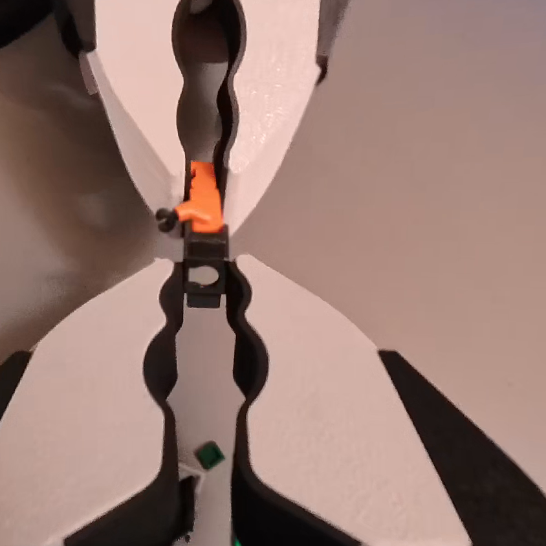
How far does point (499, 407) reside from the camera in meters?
0.223

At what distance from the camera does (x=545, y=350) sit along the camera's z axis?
0.238 metres

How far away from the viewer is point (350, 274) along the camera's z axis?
234 millimetres

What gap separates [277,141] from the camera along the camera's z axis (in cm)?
15.3

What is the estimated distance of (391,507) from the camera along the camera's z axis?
6.9 centimetres

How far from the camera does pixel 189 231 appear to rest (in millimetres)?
136
